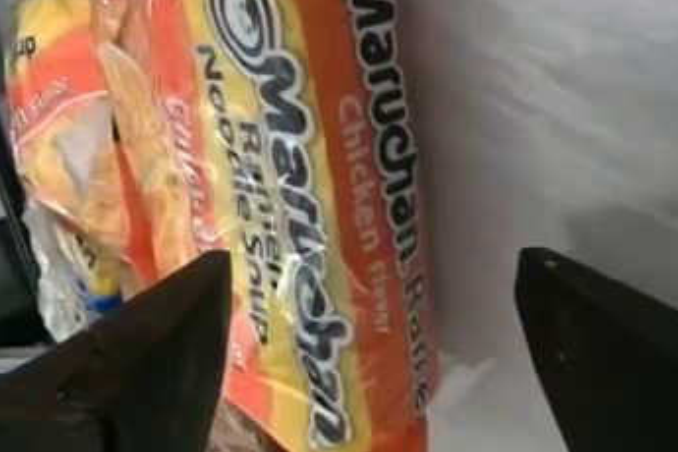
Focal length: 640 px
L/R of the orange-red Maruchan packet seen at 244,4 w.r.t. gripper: left
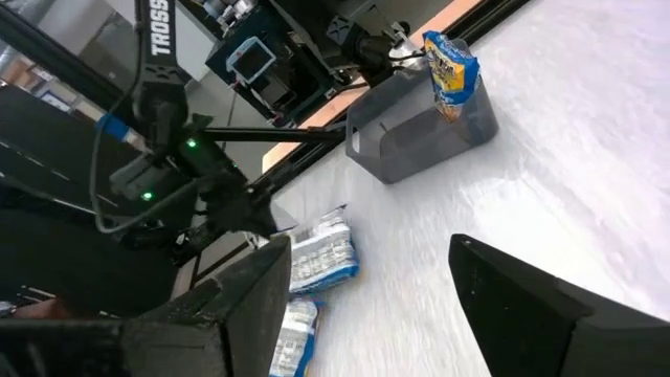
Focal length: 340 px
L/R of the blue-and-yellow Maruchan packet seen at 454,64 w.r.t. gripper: right
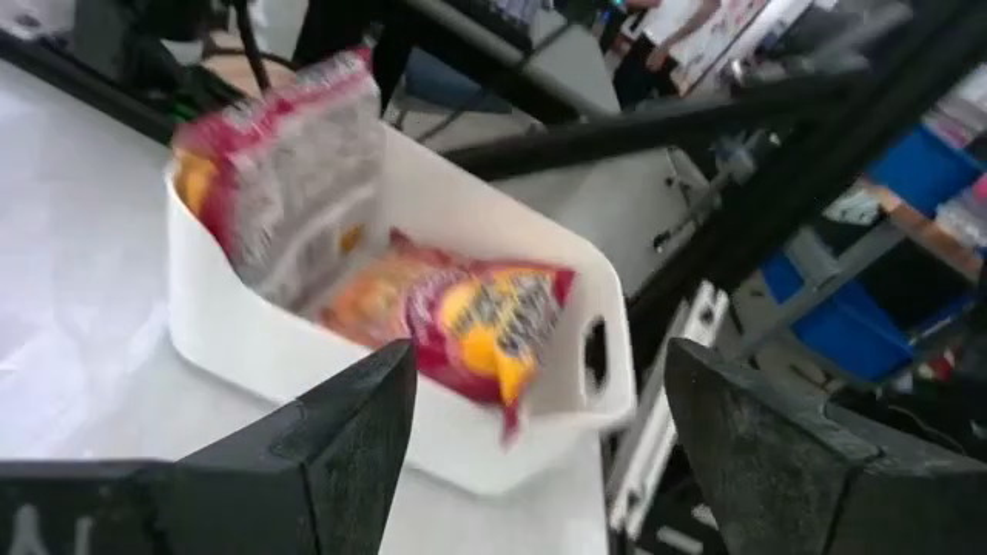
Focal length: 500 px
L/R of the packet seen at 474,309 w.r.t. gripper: left
